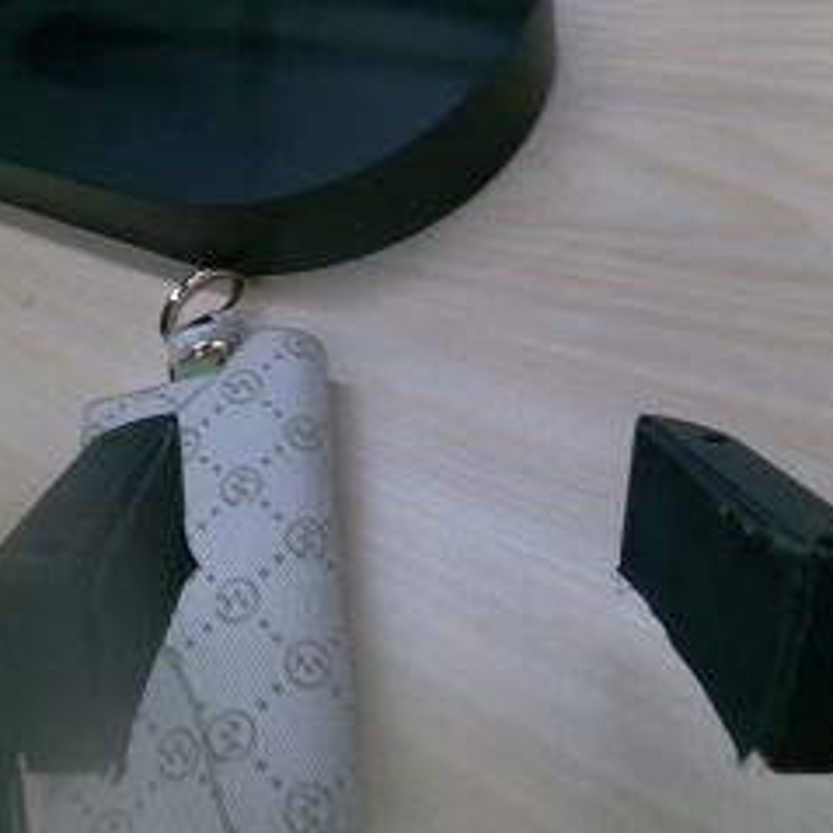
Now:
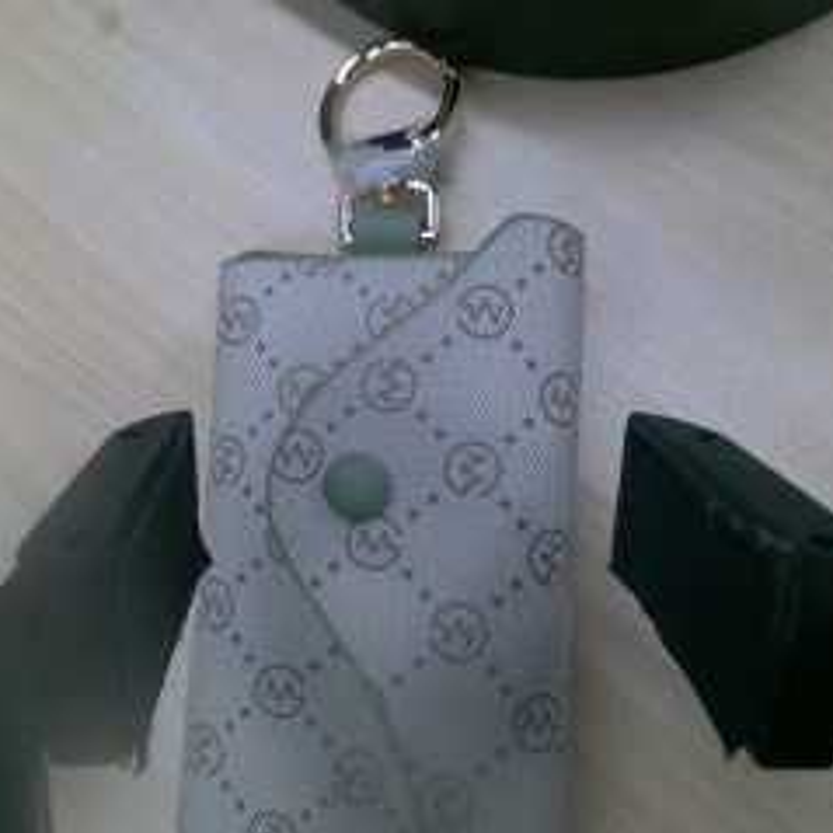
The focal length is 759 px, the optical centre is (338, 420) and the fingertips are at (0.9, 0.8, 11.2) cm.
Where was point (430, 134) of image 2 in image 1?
[224, 311]
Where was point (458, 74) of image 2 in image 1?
[244, 277]
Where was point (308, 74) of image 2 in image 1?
[155, 302]
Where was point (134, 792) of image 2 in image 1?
out of view
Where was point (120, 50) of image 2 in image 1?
[33, 316]
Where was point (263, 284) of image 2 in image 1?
[107, 413]
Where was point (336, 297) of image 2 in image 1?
[154, 408]
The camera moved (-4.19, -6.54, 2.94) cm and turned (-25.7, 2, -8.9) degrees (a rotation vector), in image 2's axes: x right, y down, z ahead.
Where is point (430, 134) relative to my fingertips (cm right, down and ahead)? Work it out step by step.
Match in image 1: (224, 311)
Lens distortion: small
Without the rotation = (224, 311) rotated by (25.7, -2, 8.9) degrees = (223, -114)
Shift in y = -114 - 134 = -248 px
Pixels from centre = -114 - 420 = -534 px
Depth = (focal length × move down - pixels from centre × move ahead) / shift = (759 × (-6.54) - (-534) × 2.94) / (-248) = (-4963.86 - (-1569.96)) / (-248) = -3393.9 / (-248) = 13.7 cm
Right of the camera = (x - centre x) × depth / focal length = (430 - 338) × 13.7 / 759 = 1.7 cm
Down from the camera = (y - centre y) × depth / focal length = (134 - 420) × 13.7 / 759 = -5.2 cm
Offset = (right, down, depth) - fingertips = (1.7, -5.2, 13.7) - (0.9, 0.8, 11.2) = (0.8, -6.0, 2.5) cm
Would closing now pinch that exact spot? no
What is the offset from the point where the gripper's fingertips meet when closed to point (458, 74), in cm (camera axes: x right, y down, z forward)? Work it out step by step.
Match in image 1: (244, 277)
Lens distortion: small
Without the rotation = (244, 277) rotated by (25.7, -2, 8.9) degrees = (252, -160)
Shift in y = -160 - 74 = -234 px
Pixels from centre = -160 - 420 = -580 px
Depth = (focal length × move down - pixels from centre × move ahead) / shift = (759 × (-6.54) - (-580) × 2.94) / (-234) = (-4963.86 - (-1705.2)) / (-234) = -3258.66 / (-234) = 13.9 cm
Right of the camera = (x - centre x) × depth / focal length = (458 - 338) × 13.9 / 759 = 2.2 cm
Down from the camera = (y - centre y) × depth / focal length = (74 - 420) × 13.9 / 759 = -6.3 cm
Offset = (right, down, depth) - fingertips = (2.2, -6.3, 13.9) - (0.9, 0.8, 11.2) = (1.3, -7.1, 2.7) cm
Would closing now pinch that exact spot? no
